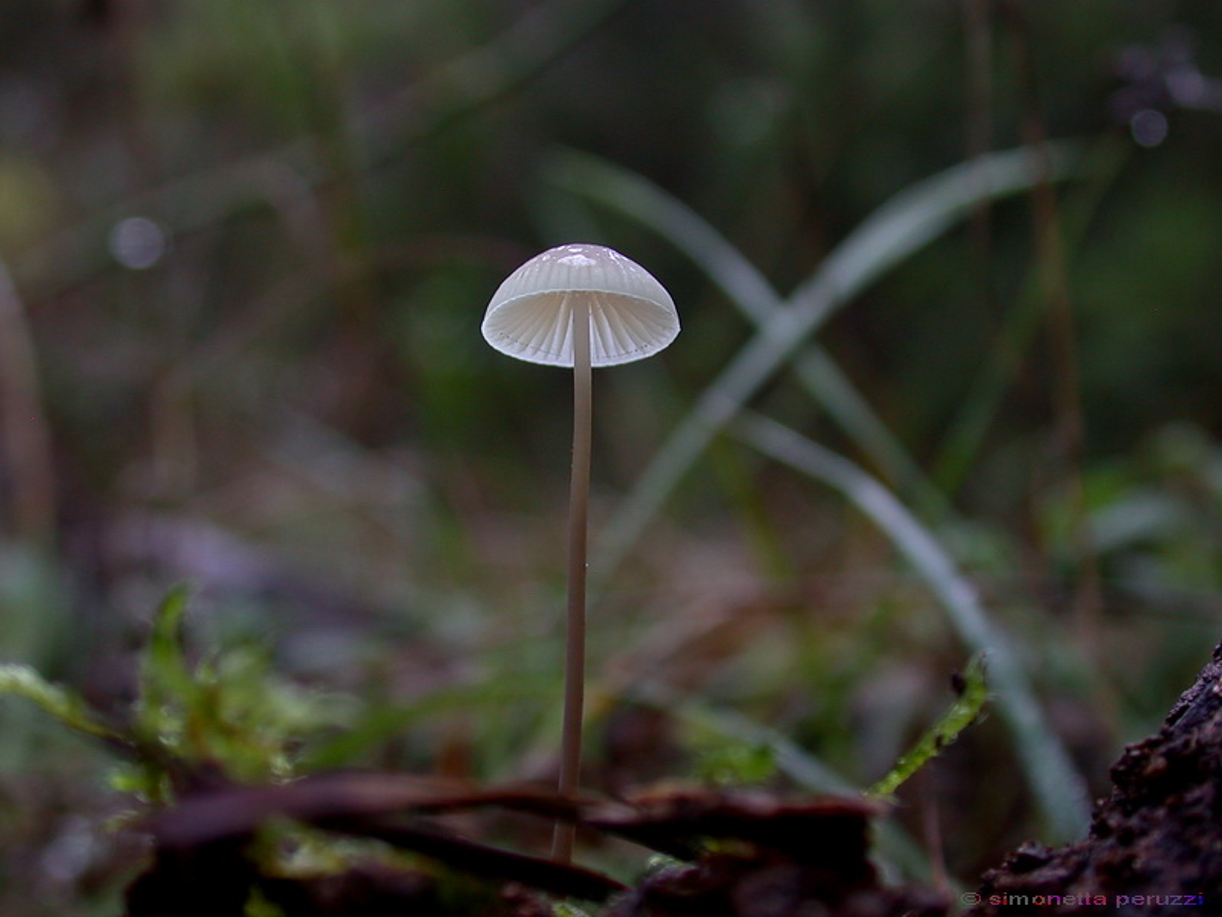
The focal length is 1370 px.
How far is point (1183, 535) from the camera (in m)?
0.269
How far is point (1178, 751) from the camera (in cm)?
9.9
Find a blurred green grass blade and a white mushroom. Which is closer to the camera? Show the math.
Blurred green grass blade: at (819, 304), depth ≈ 21.3 cm
White mushroom: at (578, 335), depth ≈ 12.6 cm
Comparison: 12.6 < 21.3
Closer: white mushroom
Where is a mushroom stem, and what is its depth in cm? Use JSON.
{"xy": [575, 576], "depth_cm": 11.7}
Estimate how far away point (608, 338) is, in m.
0.154
